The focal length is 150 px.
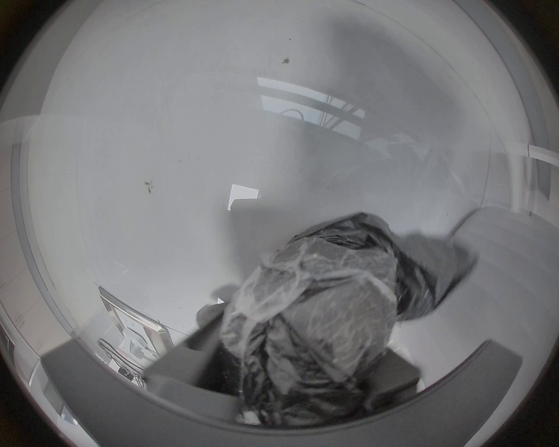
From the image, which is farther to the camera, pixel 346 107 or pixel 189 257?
pixel 189 257

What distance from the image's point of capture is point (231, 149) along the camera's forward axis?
0.09 metres

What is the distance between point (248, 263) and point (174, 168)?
3.42 inches

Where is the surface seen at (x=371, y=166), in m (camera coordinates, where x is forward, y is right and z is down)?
(0.090, 0.064, -0.040)

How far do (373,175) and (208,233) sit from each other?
12.4 cm

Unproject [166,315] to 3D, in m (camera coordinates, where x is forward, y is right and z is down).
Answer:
(0.119, -0.118, 0.096)

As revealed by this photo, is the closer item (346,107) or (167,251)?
(346,107)

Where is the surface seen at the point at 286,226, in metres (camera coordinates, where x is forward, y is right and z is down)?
(0.101, 0.005, 0.002)

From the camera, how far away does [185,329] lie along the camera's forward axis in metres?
0.12

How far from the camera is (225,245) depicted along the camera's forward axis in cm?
10.4

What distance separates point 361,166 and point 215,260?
12.5 cm

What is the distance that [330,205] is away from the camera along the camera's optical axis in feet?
0.32

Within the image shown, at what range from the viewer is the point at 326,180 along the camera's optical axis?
0.09 m

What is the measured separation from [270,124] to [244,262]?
0.10 m

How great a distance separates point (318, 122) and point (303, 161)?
1.13 inches

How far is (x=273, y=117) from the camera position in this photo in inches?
3.35

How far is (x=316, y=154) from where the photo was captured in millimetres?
91

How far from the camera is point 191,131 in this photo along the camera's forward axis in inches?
3.27

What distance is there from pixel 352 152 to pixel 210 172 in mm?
96

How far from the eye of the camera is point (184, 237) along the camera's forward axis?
0.332 ft
